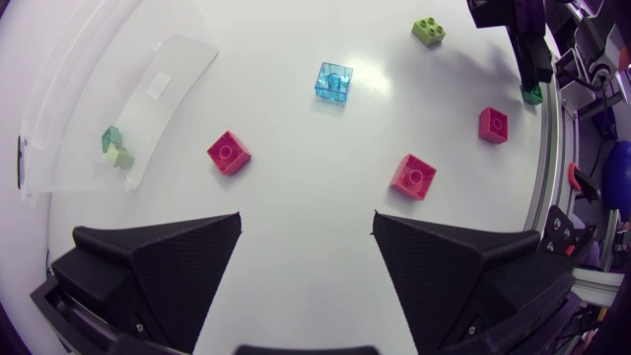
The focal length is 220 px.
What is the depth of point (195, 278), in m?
0.06
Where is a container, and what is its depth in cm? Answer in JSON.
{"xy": [182, 60], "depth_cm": 26.8}
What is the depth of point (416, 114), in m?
0.21
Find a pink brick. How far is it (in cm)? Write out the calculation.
Pixel: (228, 152)
Edge pixels: (215, 167), (240, 143)
Apparent size = sqrt((240 - 215)**2 + (167 - 143)**2) = 35 px
Real size ~ 3.5 cm
Distance = focal length * real size / apparent size = 220 * 3.5 / 35 = 22.0 cm
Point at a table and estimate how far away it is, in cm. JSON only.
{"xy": [296, 128], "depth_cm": 22.6}
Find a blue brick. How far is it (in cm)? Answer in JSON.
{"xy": [334, 81], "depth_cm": 20.9}
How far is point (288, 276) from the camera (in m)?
0.20
